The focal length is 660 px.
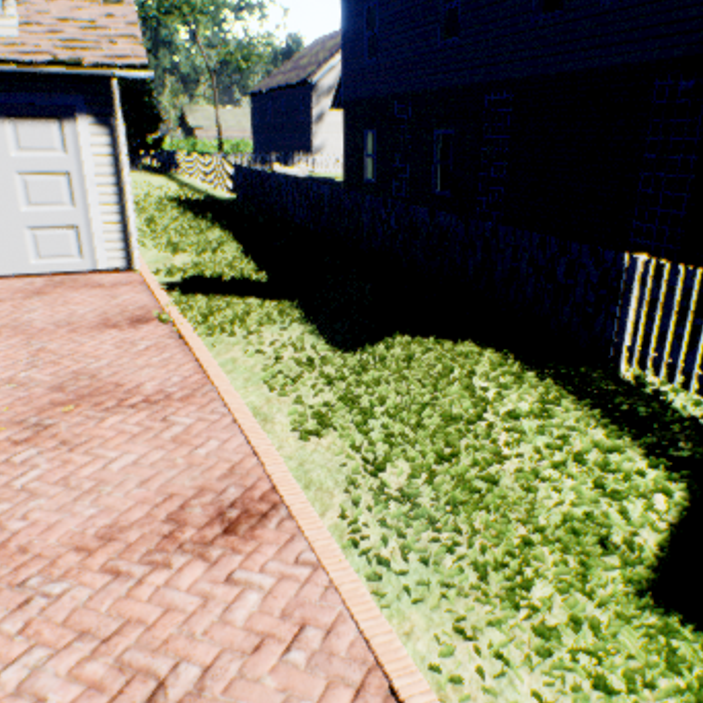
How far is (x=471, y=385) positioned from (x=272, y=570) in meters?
3.52

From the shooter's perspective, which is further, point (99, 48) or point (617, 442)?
point (99, 48)

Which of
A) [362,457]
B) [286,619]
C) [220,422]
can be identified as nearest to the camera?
[286,619]

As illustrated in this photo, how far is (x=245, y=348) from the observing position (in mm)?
8791

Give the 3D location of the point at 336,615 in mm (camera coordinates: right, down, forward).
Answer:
(-92, 1676, 4011)

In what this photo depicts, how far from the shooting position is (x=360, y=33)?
70.9 ft

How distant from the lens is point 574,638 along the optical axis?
155 inches

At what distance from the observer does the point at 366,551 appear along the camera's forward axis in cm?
463

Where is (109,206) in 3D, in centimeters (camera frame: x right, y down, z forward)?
(-443, -260, 1254)

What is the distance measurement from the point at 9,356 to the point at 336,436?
4.65 metres

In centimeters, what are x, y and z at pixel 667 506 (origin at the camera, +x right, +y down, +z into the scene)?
(257, 127, 518)

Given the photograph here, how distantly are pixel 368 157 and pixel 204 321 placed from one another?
1400 cm

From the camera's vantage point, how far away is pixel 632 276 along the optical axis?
24.3 ft

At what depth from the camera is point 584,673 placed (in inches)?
142

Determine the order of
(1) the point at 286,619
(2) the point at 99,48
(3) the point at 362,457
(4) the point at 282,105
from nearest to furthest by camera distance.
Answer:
(1) the point at 286,619 < (3) the point at 362,457 < (2) the point at 99,48 < (4) the point at 282,105

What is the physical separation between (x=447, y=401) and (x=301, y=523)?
2624 mm

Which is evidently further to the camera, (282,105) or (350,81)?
(282,105)

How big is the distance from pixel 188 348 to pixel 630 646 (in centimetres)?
643

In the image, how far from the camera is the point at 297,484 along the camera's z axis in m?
5.39

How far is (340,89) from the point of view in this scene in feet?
78.9

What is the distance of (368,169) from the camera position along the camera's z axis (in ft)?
73.9

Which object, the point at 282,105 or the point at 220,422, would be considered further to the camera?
the point at 282,105

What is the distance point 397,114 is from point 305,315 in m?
11.7
